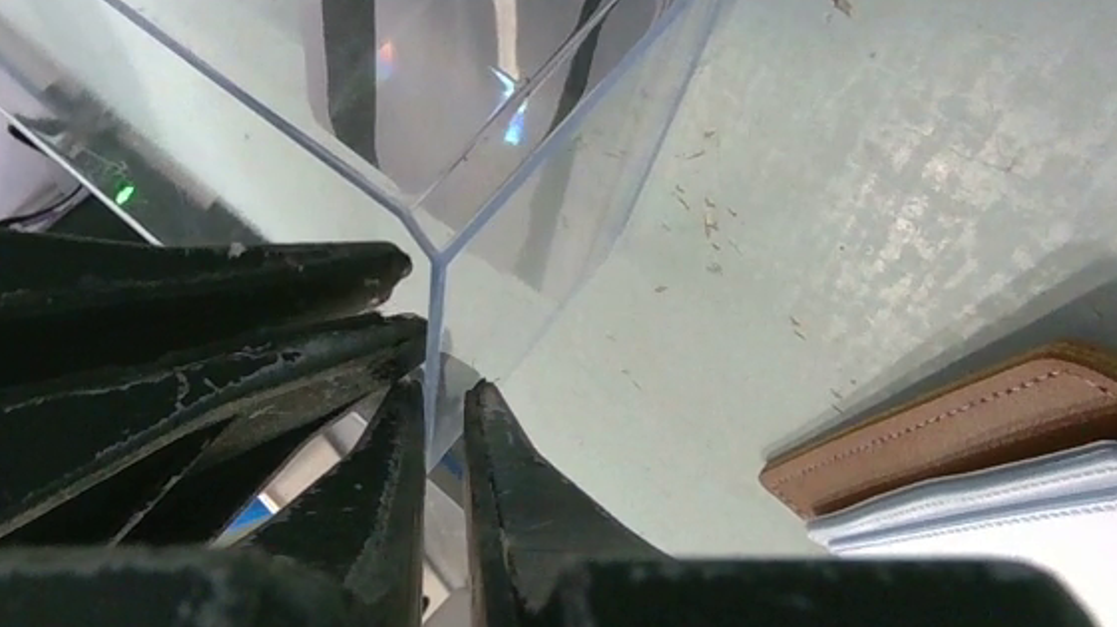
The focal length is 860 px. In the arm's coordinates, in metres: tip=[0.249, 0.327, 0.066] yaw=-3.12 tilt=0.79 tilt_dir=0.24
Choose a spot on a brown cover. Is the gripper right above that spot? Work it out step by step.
Brown cover: pixel (1062, 399)
Spot straight below the gripper: (638, 214)
Gap right in the image ≈ 0.070 m
Gap up in the image ≈ 0.032 m, ignoring height (the point only appears below the landing spot because of the viewpoint)
Image right, in the arm's axes = (cos(yaw), sin(yaw)) = (cos(-3.12), sin(-3.12)) = (-1.000, -0.022)
Image up, in the arm's axes = (-sin(yaw), cos(yaw)) = (0.022, -1.000)
Move = gap right × image right + gap up × image up = 0.070 × (-1.000, -0.022) + 0.032 × (0.022, -1.000) = (-0.069, -0.034) m
Target = tip + move = (0.249, 0.327) + (-0.069, -0.034) = (0.180, 0.293) m
Length of the move = √((-0.069)² + (-0.034)²) = 0.077 m
Lined up (within 0.02 m)? 0.077 ≥ 0.02, so no
